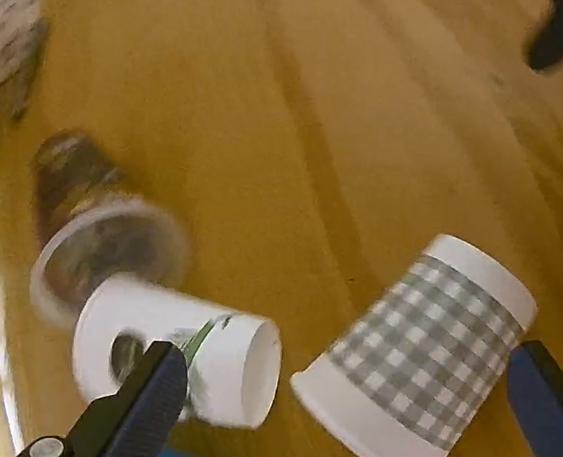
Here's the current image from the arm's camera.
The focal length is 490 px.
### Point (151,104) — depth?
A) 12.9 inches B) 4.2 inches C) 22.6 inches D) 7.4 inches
A) 12.9 inches

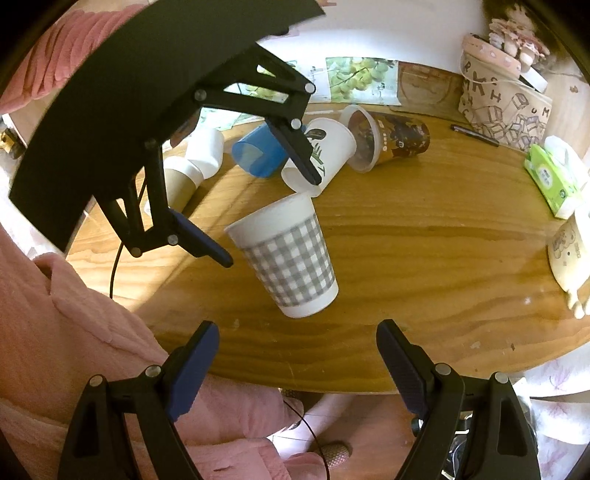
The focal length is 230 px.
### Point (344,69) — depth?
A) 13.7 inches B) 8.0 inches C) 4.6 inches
A) 13.7 inches

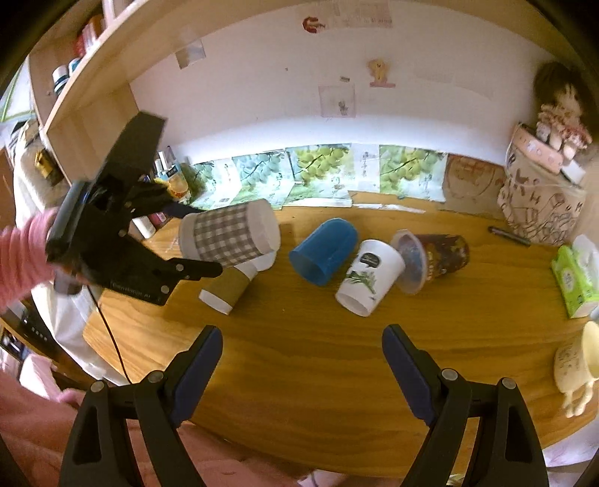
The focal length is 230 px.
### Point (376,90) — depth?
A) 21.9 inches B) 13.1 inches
B) 13.1 inches

